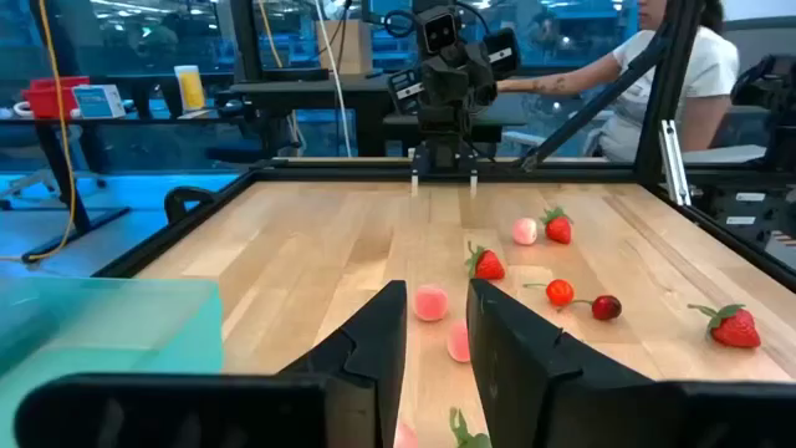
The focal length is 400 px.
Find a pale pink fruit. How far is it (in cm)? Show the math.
Pixel: (432, 296)
Edges: (430, 285), (430, 320)
Size in the image = 320 - 285 = 35 px
True size ≈ 3.2 cm
Depth = focal length × true size / size in the image = 400 × 3.2 / 35 = 36.6 cm
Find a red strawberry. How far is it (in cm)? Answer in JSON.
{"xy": [556, 219], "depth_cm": 52.1}
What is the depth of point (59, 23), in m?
3.00
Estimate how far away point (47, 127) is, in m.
2.25
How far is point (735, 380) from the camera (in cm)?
30.2
